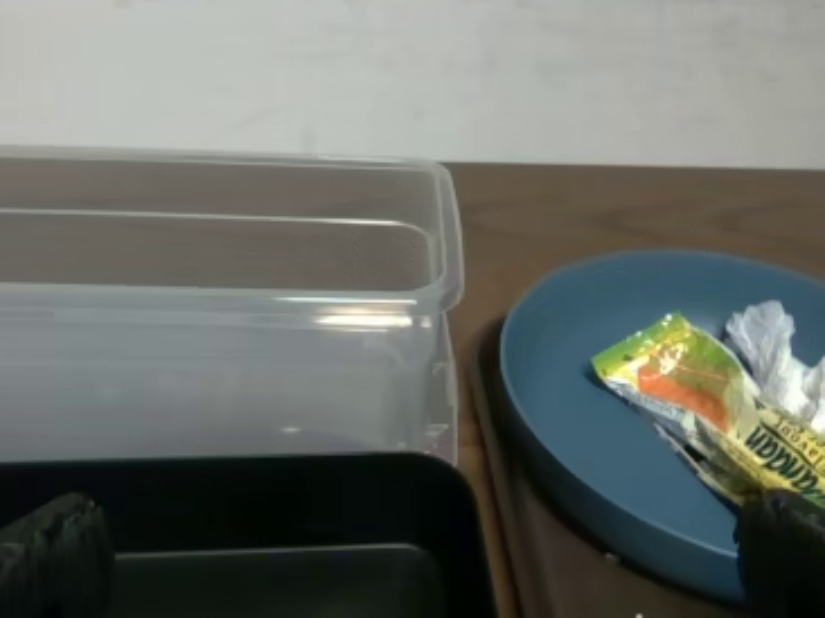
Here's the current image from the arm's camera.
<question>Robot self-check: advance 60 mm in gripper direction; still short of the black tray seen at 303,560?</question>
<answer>Yes</answer>
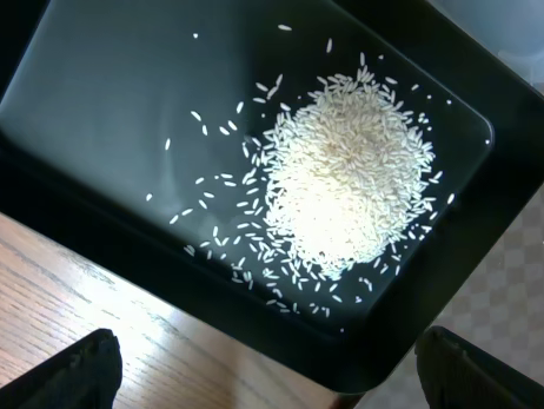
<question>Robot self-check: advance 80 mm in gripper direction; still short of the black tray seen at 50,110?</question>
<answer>Yes</answer>
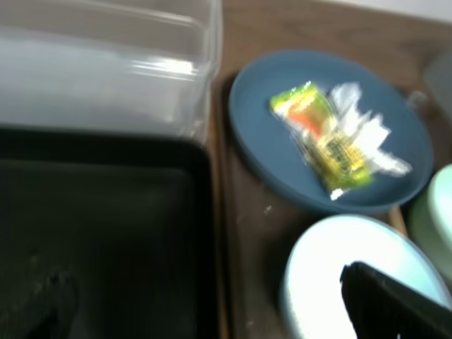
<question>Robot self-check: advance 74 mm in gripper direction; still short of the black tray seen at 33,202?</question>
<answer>Yes</answer>
